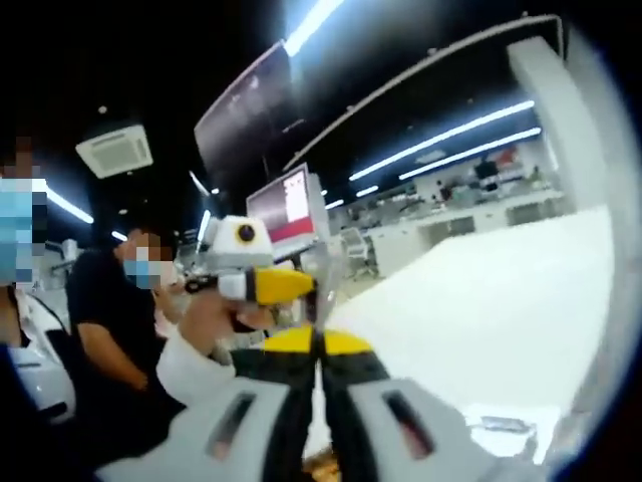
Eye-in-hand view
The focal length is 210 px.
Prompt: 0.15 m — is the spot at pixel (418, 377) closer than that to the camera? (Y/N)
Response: N.

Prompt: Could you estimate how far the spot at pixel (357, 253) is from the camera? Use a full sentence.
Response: Looking through the camera, the spot at pixel (357, 253) is about 3.55 m away.

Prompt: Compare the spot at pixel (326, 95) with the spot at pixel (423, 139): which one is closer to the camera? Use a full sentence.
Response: In the comparison between the spot at pixel (326, 95) and the spot at pixel (423, 139), the closer to the camera is the spot at pixel (326, 95).

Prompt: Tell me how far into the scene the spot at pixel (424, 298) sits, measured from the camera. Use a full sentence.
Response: Seen from the camera, the spot at pixel (424, 298) lies at a depth of 0.41 m.

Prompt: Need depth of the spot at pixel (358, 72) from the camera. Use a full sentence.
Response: The spot at pixel (358, 72) lies at roughly 2.04 m from the camera.

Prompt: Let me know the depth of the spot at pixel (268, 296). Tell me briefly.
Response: The spot at pixel (268, 296) sits 0.14 m from the camera.

